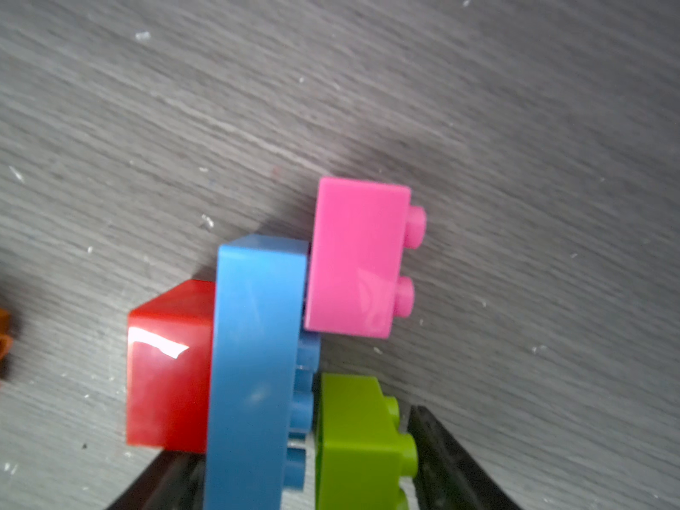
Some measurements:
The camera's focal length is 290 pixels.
* **range to the point at (501, 64):** 9cm
* **the point at (653, 135) camera depth:** 9cm
* **the point at (653, 135) to the point at (92, 165) straight line:** 17cm
* **camera range to the point at (92, 165):** 8cm
* **the point at (585, 148) depth:** 9cm
* **the point at (189, 165) z distance from camera:** 9cm
* **lens-to-point at (505, 395) distance:** 10cm
* **3D distance between the point at (189, 165) and the point at (501, 64):** 10cm
